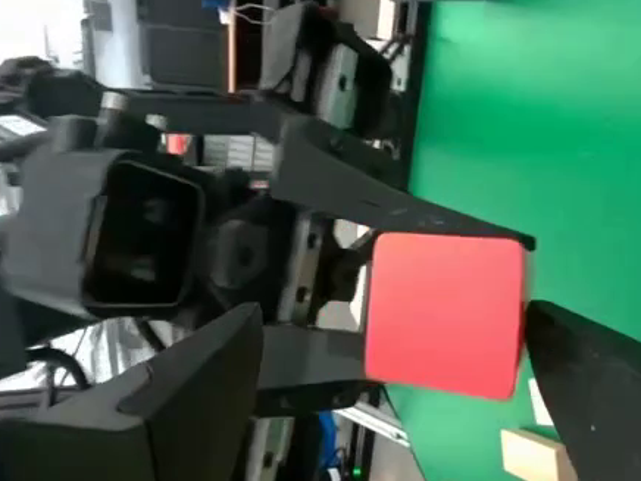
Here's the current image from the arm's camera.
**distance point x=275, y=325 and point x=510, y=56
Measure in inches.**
~11.9 in

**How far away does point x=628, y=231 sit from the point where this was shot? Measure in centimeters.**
~25.2 cm

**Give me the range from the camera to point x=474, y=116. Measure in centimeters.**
~41.3 cm

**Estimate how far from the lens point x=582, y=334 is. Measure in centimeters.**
~8.1 cm

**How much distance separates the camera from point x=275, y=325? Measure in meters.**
~0.167 m

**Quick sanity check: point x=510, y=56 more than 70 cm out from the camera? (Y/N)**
N

